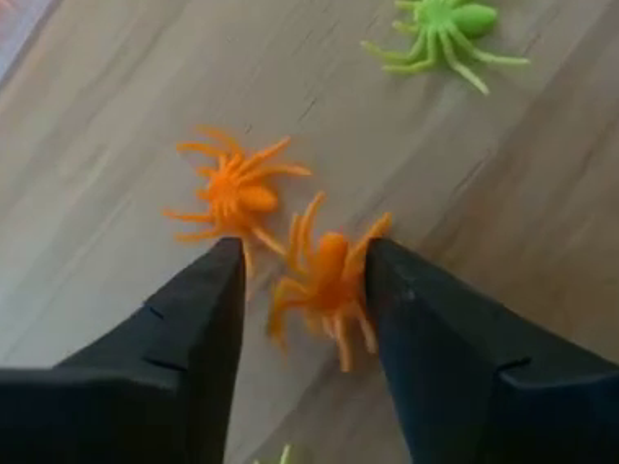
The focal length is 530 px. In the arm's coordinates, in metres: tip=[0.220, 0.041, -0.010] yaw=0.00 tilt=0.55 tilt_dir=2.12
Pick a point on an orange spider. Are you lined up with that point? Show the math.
Orange spider: at (322, 283)
Where the gripper would land: (318, 266)
Offset right in the image ~ 0.001 m
Offset up in the image ~ -0.004 m
Image right, in the arm's axes = (cos(yaw), sin(yaw)) = (cos(0.00), sin(0.00)) = (1.000, 0.000)
Image up, in the arm's axes = (-sin(yaw), cos(yaw)) = (0.000, 1.000)
Move = offset right * image right + offset up * image up = 0.001 * (1.000, 0.000) + (-0.004) * (0.000, 1.000) = (0.001, -0.004) m
New position = tip + move = (0.220, 0.041) + (0.001, -0.004) = (0.221, 0.037) m
Distance to move = sqrt(0.001**2 + (-0.004)**2) = 0.004 m
Lined up (within 0.02 m)? 0.004 < 0.02, so yes
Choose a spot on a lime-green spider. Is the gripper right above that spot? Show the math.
Lime-green spider: at (448, 22)
Where the gripper would land: (318, 266)
Offset right in the image ~ 0.028 m
Offset up in the image ~ 0.049 m
Image right, in the arm's axes = (cos(yaw), sin(yaw)) = (cos(0.00), sin(0.00)) = (1.000, 0.000)
Image up, in the arm's axes = (-sin(yaw), cos(yaw)) = (0.000, 1.000)
Move = offset right * image right + offset up * image up = 0.028 * (1.000, 0.000) + 0.049 * (0.000, 1.000) = (0.028, 0.049) m
New position = tip + move = (0.220, 0.041) + (0.028, 0.049) = (0.248, 0.090) m
Distance to move = sqrt(0.028**2 + 0.049**2) = 0.056 m
Lined up (within 0.02 m)? 0.056 >= 0.02, so no
